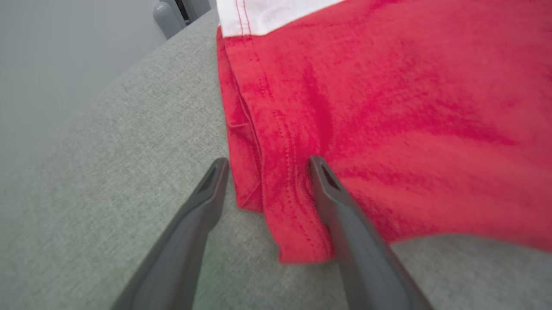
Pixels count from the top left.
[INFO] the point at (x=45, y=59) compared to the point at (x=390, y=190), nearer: The point at (x=390, y=190).
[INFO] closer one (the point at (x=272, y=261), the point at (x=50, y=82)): The point at (x=272, y=261).
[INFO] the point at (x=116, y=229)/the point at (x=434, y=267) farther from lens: The point at (x=116, y=229).
